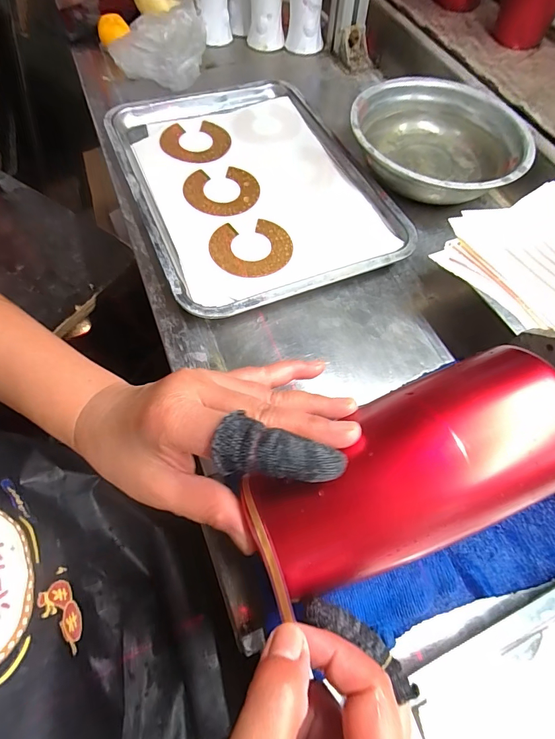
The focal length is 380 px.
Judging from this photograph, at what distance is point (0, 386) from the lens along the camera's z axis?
0.235 m

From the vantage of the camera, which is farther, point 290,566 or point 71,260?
point 71,260

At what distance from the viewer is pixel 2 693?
0.170 meters

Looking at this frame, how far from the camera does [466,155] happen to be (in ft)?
1.531

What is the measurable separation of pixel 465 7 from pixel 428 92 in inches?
13.81

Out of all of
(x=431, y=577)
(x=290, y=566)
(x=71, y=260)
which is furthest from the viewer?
(x=71, y=260)

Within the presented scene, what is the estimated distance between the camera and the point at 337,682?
158 mm

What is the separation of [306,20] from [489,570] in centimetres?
73.6

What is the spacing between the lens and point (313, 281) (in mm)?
358

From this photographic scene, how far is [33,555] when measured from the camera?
0.223 metres

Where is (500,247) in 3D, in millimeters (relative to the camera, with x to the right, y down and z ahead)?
(196, -108, 335)

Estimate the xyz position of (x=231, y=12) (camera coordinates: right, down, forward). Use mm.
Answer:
(-72, -558, 597)

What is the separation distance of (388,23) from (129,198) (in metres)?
0.502

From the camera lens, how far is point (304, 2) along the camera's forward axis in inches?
21.68

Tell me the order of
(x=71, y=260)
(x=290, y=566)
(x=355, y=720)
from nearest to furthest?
(x=355, y=720) → (x=290, y=566) → (x=71, y=260)

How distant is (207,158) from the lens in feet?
1.543

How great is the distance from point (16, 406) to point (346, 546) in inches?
8.28

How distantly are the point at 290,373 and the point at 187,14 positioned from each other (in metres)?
0.599

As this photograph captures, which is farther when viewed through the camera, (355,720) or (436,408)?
(436,408)

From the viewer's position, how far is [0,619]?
19.0 cm

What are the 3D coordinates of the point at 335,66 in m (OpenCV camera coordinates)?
(0.089, -0.469, 0.590)

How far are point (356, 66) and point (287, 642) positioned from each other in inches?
28.59

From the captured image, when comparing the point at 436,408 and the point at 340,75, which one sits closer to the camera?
the point at 436,408
